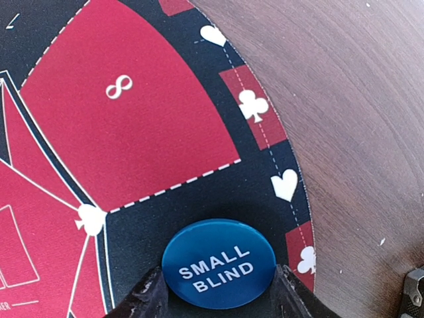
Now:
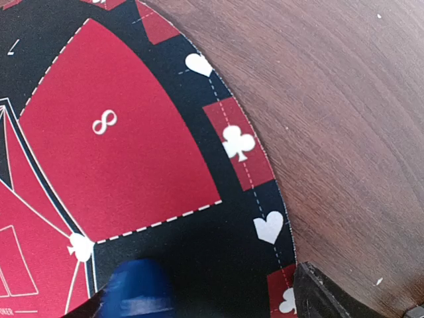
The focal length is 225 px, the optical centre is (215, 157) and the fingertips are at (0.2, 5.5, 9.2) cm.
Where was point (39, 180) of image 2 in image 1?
[43, 151]
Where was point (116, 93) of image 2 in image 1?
[131, 59]
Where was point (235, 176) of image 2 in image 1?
[252, 136]
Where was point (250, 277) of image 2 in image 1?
[269, 237]
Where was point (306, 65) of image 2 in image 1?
[307, 42]
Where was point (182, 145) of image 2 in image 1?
[200, 107]
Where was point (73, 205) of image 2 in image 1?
[83, 174]
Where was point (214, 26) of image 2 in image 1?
[224, 3]
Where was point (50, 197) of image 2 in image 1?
[55, 167]
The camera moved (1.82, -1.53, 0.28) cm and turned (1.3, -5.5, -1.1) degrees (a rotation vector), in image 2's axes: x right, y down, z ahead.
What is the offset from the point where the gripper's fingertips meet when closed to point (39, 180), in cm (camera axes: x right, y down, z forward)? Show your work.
Same point in image 1: (43, 151)
Lens distortion: too large to triangulate
Depth ≈ 9.7 cm
Right of the camera ≈ -9.7 cm
Down from the camera ≈ 1.3 cm
From the fingertips = (right, down, depth) - fingertips = (-9.7, 1.3, 9.7) - (0.2, 5.5, 9.2) = (-9.9, -4.2, 0.5) cm
Would the fingertips close on that exact spot? no
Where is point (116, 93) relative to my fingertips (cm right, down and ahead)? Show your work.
Same point in image 1: (131, 59)
Lens distortion: large, but it has little effect on this depth
Corrected for the turn = (131, 59) rotated by (-1.3, 5.5, 1.1) degrees = (157, 66)
Parallax in x = 157 - 116 = 41 px
Pixels from centre = 157 - 215 = -58 px
Depth = (focal length · move right - pixels from centre · move ahead) / parallax = (225 · 1.82 - (-58) · 0.28) / 41 = (409.5 - (-16.24)) / 41 = 425.74 / 41 = 10.4 cm
Right of the camera ≈ -5.1 cm
Down from the camera ≈ -3.3 cm
From the fingertips = (right, down, depth) - fingertips = (-5.1, -3.3, 10.4) - (0.2, 5.5, 9.2) = (-5.3, -8.8, 1.2) cm
Would the fingertips close on that exact spot? no
